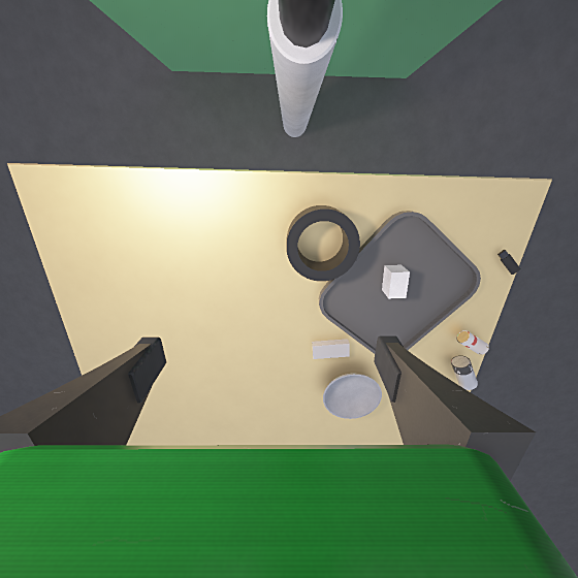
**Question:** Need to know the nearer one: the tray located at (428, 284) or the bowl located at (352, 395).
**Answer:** Looks like the tray.

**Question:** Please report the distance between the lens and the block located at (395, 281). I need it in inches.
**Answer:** Somewhere near 17.0 inches.

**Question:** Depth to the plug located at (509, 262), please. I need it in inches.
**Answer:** 17.8 inches or so.

